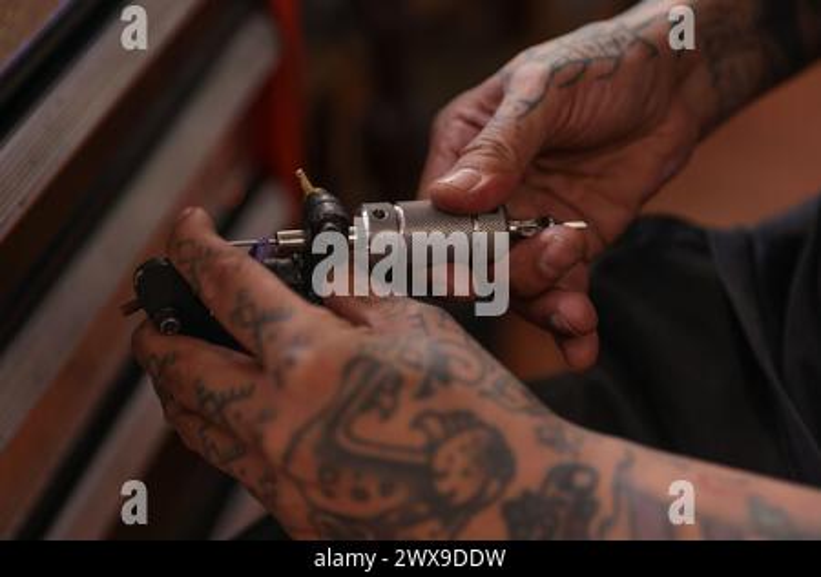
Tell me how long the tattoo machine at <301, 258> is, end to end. Measured along its longest side, the tattoo machine at <301, 258> is about 14.5 centimeters.
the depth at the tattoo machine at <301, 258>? The tattoo machine at <301, 258> lies at roughly 51.1 centimeters from the camera.
